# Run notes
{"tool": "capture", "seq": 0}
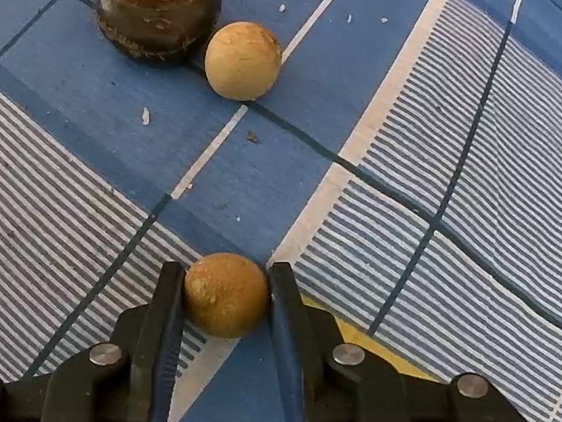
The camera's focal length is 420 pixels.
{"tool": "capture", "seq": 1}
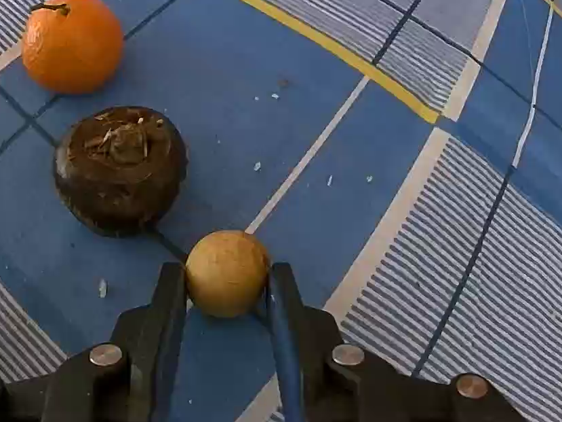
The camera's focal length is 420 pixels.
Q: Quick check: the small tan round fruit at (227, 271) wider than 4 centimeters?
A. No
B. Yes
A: A
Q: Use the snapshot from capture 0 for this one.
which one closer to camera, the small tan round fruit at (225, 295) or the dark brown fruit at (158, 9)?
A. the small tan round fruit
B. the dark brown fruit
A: A
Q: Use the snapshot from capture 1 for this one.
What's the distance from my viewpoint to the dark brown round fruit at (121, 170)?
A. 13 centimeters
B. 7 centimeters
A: A
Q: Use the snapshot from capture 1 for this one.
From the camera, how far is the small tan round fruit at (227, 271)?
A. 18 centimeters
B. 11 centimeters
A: B
